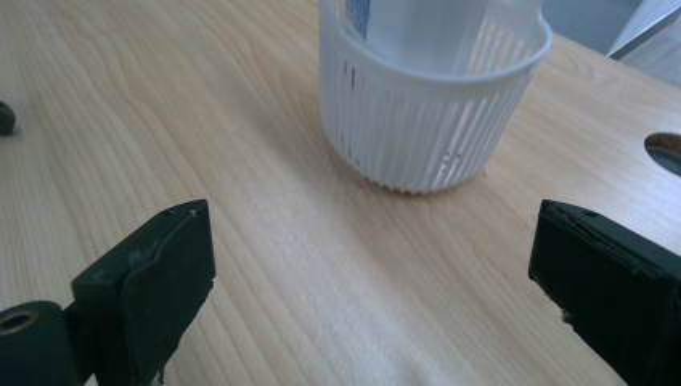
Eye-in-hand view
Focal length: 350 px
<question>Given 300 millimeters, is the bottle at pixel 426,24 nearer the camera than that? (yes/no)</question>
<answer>yes</answer>
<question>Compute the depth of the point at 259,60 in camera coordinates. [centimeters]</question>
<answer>31.2 centimeters</answer>
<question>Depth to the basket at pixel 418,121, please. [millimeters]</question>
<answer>164 millimeters</answer>
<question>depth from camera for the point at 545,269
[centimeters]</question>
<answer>8.6 centimeters</answer>
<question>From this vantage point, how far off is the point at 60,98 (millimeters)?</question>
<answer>275 millimeters</answer>
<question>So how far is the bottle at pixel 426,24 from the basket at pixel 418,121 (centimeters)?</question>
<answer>4.1 centimeters</answer>
